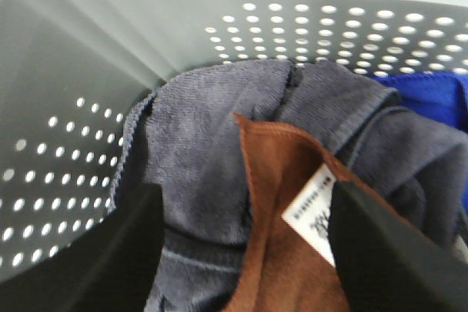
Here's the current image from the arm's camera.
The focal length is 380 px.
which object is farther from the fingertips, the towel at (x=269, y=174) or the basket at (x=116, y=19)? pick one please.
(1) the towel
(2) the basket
(2)
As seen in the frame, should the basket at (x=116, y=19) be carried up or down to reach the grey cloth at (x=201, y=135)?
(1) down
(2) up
(1)
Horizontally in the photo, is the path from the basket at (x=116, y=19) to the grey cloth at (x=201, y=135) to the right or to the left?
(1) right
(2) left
(1)
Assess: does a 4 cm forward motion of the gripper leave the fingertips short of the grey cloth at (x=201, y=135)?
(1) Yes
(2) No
(1)
